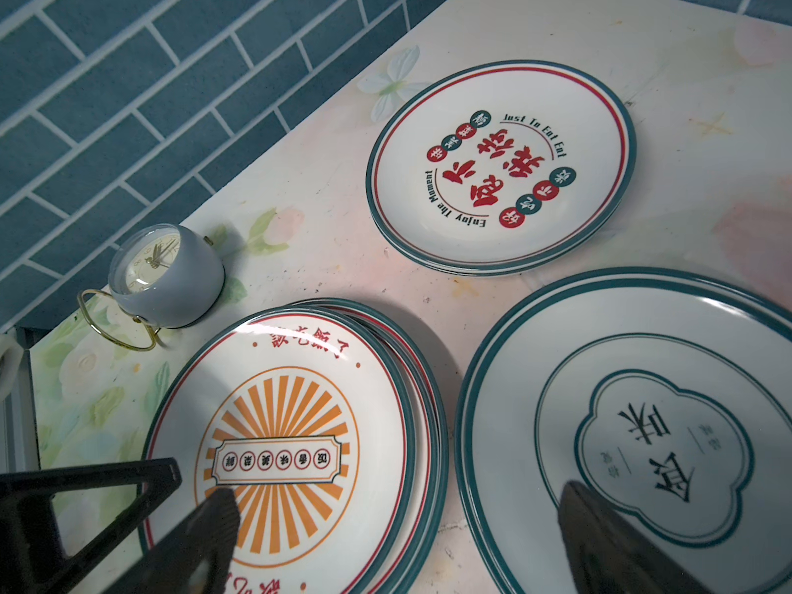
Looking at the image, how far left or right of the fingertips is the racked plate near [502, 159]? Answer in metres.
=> Should be 0.095 m right.
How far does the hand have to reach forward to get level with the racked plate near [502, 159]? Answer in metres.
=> I'd say 0.242 m.
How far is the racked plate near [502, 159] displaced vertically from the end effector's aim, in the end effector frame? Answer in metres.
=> Target offset 0.068 m up.
